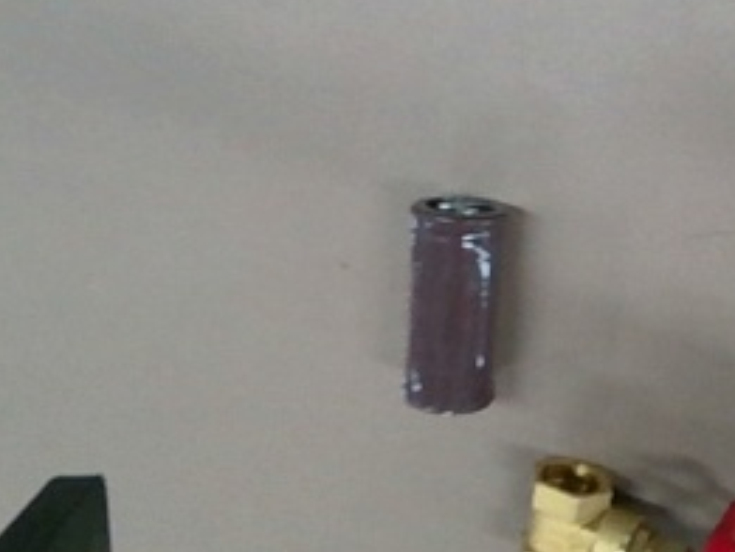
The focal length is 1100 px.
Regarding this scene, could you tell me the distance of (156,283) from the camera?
390 millimetres

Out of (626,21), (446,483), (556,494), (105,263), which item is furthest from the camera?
(105,263)

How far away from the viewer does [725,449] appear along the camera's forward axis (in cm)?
33.3

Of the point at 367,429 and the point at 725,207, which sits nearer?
the point at 725,207

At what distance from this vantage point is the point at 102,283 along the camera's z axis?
0.398 m

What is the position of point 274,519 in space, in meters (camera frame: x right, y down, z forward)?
(-0.031, 0.083, 0.397)

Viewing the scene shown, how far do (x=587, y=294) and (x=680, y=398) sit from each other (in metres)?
0.043

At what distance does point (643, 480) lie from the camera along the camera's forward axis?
345 mm

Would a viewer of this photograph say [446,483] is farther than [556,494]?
Yes

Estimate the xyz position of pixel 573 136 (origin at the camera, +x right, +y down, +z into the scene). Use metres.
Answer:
(0.062, -0.042, 0.325)

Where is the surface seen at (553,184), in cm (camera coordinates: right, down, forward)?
(5.7, -2.8, 33.1)

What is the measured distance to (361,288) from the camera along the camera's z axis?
0.363 meters

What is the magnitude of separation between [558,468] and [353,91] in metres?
0.135

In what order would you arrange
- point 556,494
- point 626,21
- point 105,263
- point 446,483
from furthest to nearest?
1. point 105,263
2. point 446,483
3. point 556,494
4. point 626,21

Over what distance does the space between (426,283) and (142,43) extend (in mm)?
130

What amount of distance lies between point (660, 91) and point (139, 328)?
19.8 centimetres

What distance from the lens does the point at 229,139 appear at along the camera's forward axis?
0.367 m

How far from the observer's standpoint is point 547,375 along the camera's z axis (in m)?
0.348

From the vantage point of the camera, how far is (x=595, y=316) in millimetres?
337

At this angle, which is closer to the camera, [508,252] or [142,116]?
[508,252]

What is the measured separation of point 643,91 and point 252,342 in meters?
0.157

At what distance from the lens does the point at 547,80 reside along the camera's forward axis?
32.4 cm

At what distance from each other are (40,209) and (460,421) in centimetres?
16.5
